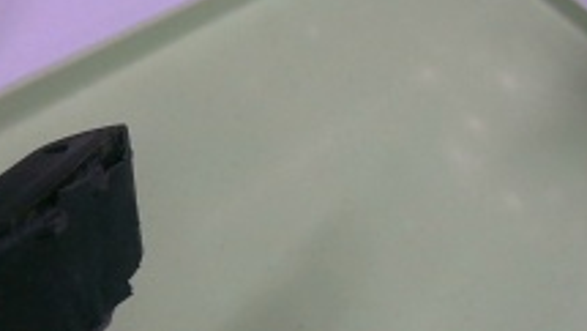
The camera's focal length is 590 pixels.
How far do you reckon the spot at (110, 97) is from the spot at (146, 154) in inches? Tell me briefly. Close to 1.1 inches.
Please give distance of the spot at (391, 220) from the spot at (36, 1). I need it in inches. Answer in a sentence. That's roughly 6.4 inches.
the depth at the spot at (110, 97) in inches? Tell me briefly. 8.8 inches or so.
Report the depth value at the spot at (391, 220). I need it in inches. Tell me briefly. Looks like 9.1 inches.
